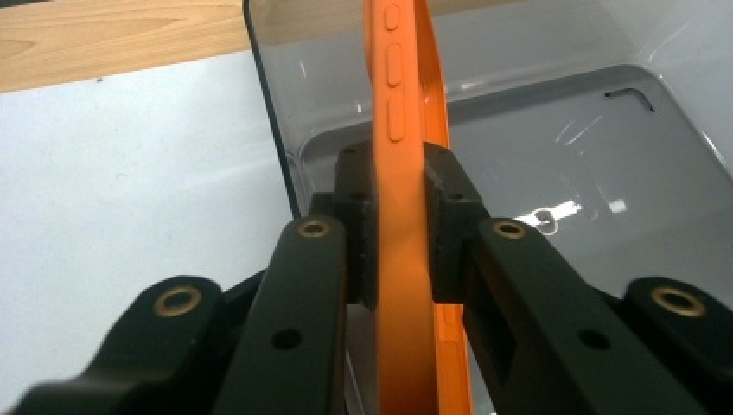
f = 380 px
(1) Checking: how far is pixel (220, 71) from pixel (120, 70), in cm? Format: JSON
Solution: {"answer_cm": 7.9}
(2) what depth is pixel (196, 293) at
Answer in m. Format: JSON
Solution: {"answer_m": 0.065}
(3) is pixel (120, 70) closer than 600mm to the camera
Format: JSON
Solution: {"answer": true}
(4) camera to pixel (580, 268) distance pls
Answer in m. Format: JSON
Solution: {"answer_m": 0.180}
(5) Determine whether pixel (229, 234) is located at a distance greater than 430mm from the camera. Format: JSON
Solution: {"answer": false}
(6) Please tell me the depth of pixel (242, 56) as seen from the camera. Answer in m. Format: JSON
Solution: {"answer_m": 0.225}
